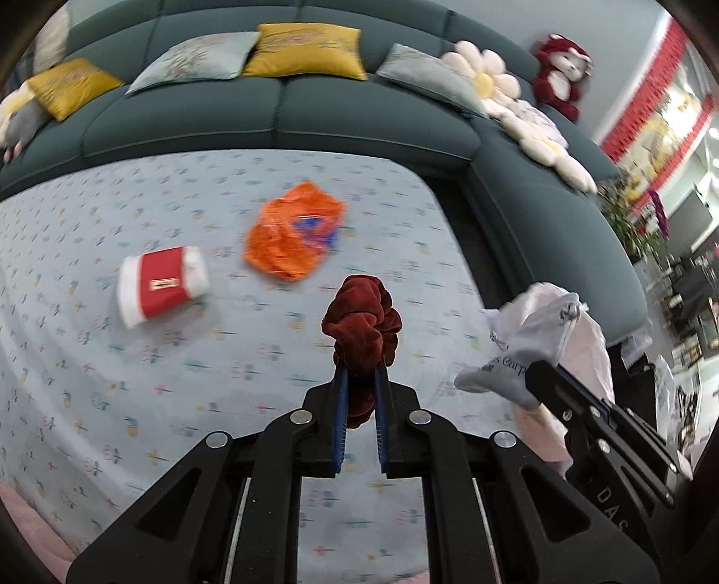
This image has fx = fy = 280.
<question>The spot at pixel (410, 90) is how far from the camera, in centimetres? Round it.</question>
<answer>approx. 82 cm</answer>
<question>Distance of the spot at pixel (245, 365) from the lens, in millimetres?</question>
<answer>approx. 225 mm</answer>
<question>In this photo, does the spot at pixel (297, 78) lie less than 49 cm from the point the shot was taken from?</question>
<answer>no</answer>
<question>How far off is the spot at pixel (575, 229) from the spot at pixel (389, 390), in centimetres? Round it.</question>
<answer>approx. 87 cm</answer>
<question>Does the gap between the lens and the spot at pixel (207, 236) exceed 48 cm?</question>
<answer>no</answer>
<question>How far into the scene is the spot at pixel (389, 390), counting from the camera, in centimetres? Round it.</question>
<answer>approx. 9 cm</answer>
